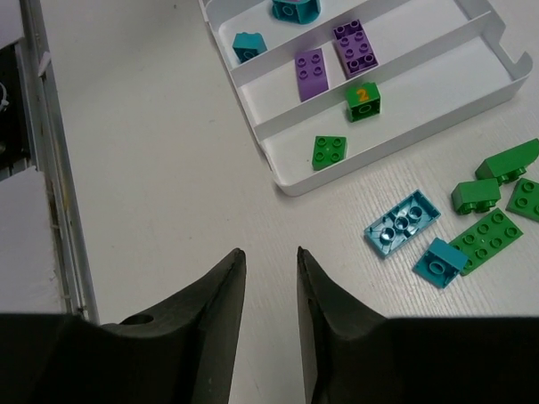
### Need to move the gripper away from the green brick at 363,98 — which way sideways should it go?
left

### Imagine someone sliding the green lego at 537,202 over to the purple brick at 312,82. Right or left, in the image?
left

### Toward the green lego at 537,202, does the purple brick at 312,82 need to move up or down in the image?
down

